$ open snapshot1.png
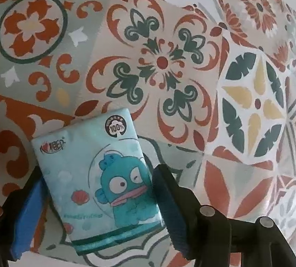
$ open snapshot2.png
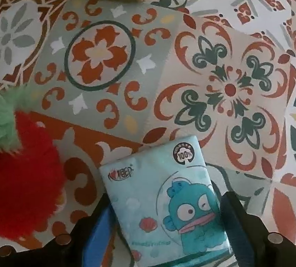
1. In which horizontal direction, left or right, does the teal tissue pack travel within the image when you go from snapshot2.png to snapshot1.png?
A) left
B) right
A)
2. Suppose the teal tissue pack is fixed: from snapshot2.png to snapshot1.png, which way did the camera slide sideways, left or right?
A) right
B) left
A)
